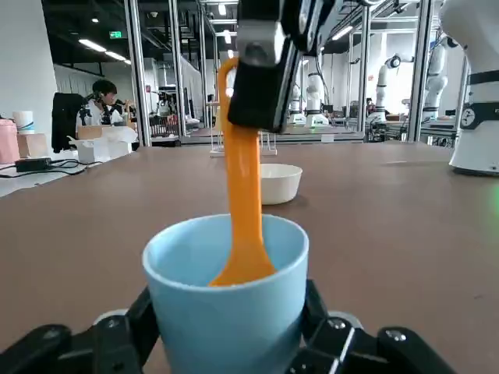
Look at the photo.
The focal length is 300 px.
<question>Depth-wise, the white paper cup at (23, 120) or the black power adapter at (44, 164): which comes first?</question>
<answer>black power adapter</answer>
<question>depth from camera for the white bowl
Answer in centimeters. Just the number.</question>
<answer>45.9</answer>
